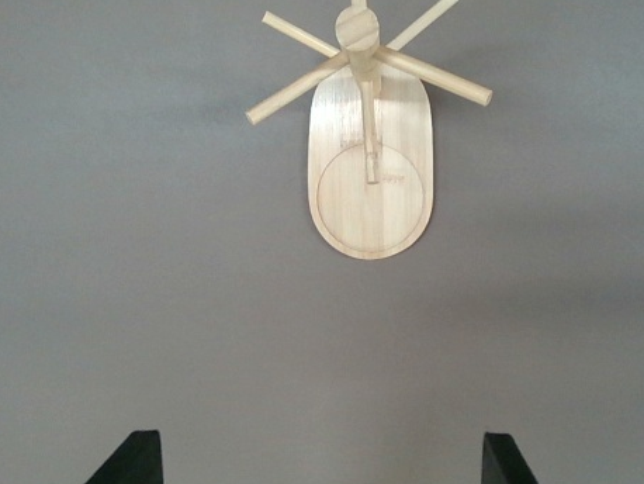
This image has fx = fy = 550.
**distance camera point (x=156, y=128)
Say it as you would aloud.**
six hundred twenty-three millimetres

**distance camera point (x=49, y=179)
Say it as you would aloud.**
six hundred forty-six millimetres

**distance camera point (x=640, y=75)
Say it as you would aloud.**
five hundred sixty millimetres

